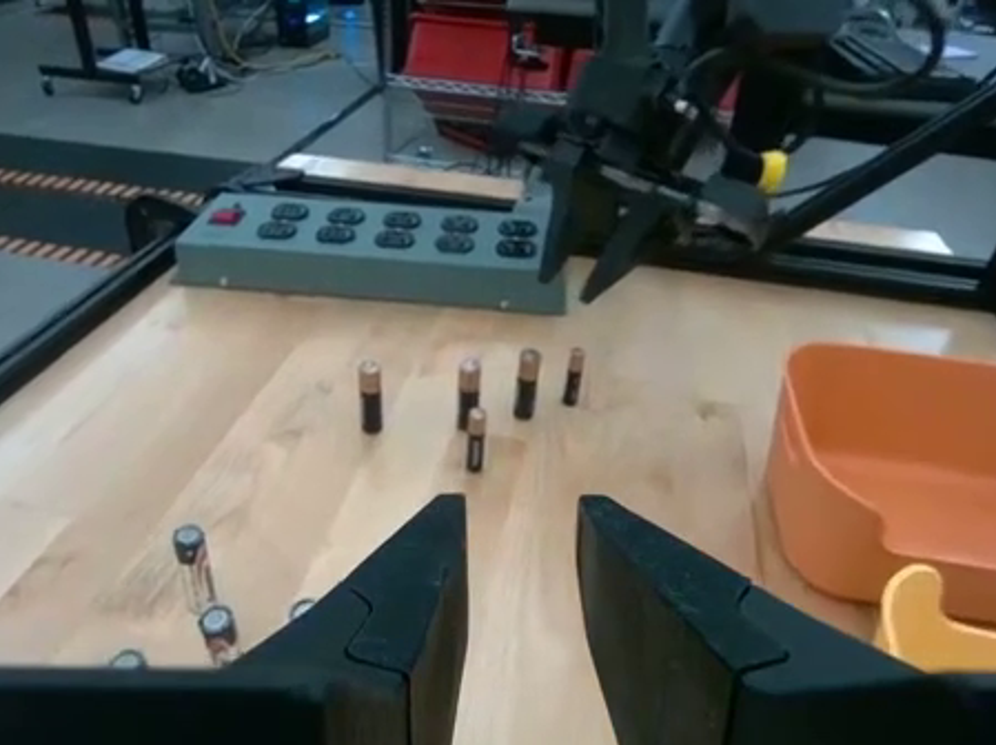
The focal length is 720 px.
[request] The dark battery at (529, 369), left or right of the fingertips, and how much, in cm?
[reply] Right 3.2 centimetres
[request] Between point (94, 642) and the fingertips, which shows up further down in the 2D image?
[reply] Point (94, 642)
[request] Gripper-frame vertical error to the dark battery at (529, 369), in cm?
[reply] Down 8.3 centimetres
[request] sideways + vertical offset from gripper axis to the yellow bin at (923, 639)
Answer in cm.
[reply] Right 18.7 centimetres / down 14.2 centimetres
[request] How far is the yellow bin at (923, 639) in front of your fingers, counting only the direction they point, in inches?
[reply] Roughly 6.2 inches
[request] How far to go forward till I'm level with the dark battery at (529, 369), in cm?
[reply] Roughly 35.8 centimetres
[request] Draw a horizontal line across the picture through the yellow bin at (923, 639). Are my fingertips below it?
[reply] No
